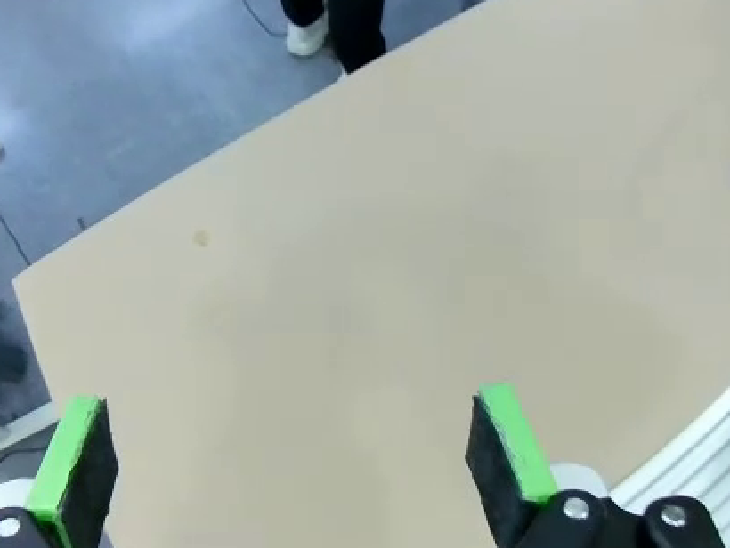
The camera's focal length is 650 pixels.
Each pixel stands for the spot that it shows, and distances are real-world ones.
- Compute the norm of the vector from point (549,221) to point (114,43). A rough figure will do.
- Best guess: 191cm.
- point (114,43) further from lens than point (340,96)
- yes
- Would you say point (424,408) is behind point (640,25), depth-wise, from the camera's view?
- no
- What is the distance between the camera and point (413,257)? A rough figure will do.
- 74cm or so.
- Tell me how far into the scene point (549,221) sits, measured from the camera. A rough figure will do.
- The camera is 74cm from point (549,221).
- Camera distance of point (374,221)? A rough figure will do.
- About 76cm.
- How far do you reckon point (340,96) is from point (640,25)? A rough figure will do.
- ~45cm
